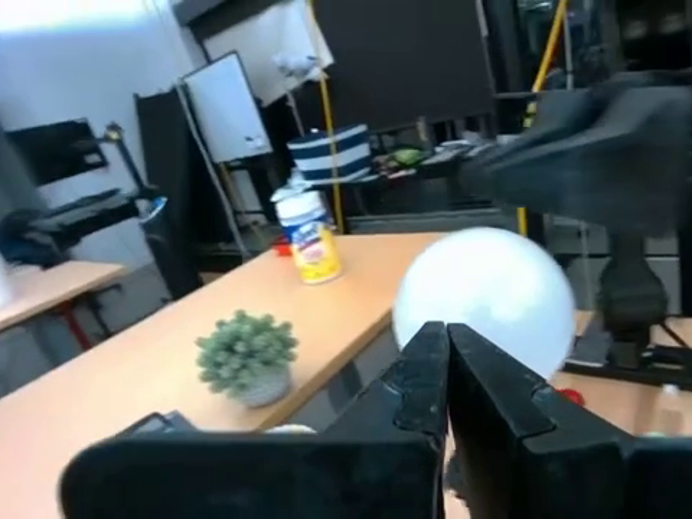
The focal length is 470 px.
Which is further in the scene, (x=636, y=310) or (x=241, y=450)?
(x=636, y=310)

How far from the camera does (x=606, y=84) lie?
19.2 cm

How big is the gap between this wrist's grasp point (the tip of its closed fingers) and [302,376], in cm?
71.9

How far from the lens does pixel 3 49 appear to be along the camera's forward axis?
3746 mm

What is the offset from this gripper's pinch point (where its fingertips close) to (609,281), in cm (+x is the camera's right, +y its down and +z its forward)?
(32.4, 0.9, 46.9)

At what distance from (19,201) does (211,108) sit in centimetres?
155.7

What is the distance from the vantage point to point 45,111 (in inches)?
153.07

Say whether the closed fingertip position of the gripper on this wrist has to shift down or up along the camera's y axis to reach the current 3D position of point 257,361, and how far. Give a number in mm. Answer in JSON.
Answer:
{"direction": "down", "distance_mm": 130}

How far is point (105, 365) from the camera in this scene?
3.609ft

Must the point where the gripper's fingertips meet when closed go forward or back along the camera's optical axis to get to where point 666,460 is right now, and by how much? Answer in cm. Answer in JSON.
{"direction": "back", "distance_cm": 7.6}

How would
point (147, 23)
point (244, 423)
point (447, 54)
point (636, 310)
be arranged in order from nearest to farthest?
1. point (636, 310)
2. point (244, 423)
3. point (447, 54)
4. point (147, 23)

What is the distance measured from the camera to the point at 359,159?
8.237 ft

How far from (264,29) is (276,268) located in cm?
309.0

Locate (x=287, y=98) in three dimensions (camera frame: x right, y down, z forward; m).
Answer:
(-0.464, -1.313, 3.889)

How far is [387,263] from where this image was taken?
1.18m

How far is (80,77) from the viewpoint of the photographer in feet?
13.14

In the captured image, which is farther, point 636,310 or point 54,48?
point 54,48

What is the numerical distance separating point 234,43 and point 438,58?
1.78 meters

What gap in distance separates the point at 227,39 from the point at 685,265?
4.00 metres

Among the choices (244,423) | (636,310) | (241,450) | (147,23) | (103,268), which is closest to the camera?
(241,450)

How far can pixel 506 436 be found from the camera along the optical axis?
0.197 ft

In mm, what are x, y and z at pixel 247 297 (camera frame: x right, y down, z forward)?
(-249, 99, 1232)

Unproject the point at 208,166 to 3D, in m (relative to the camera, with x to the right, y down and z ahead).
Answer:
(-1.171, -0.801, 4.172)

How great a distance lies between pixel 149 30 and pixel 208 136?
1194 mm

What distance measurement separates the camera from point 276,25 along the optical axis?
3.75 metres

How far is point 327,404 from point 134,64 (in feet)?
14.25

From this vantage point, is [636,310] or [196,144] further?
[196,144]
